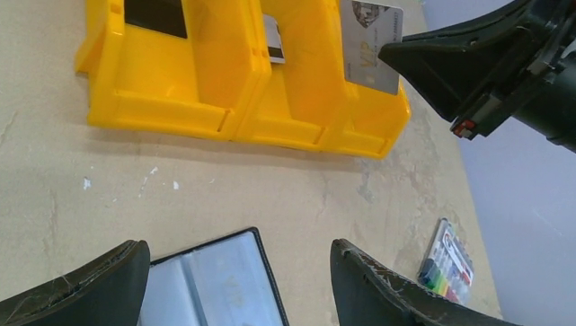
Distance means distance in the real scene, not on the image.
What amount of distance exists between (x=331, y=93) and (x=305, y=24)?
91 millimetres

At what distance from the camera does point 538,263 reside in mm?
679

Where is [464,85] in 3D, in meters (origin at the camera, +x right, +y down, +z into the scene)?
(0.125, -0.055, 0.289)

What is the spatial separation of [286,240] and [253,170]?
76 millimetres

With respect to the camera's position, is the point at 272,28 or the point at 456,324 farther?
the point at 272,28

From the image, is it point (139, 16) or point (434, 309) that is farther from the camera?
point (139, 16)

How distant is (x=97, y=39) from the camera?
0.784ft

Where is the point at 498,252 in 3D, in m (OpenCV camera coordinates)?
(0.383, 0.165, 0.725)

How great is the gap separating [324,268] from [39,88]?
0.306m

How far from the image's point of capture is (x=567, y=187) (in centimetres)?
66.8

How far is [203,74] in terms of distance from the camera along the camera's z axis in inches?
13.81

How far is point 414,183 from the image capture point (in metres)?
0.603

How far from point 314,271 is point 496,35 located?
0.258 meters

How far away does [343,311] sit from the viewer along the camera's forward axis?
0.126 metres

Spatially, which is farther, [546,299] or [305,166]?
[546,299]

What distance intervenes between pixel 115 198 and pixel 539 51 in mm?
285

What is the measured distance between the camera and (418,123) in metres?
0.680

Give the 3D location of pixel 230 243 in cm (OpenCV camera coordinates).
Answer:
(-4.9, 6.8, 32.0)

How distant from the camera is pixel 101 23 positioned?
0.237 meters

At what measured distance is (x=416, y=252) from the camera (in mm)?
544

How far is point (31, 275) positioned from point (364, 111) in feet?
1.315

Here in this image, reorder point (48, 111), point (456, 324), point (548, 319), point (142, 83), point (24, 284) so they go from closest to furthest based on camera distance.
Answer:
point (456, 324) → point (24, 284) → point (48, 111) → point (142, 83) → point (548, 319)

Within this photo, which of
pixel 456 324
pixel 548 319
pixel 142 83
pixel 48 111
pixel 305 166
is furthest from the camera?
pixel 548 319
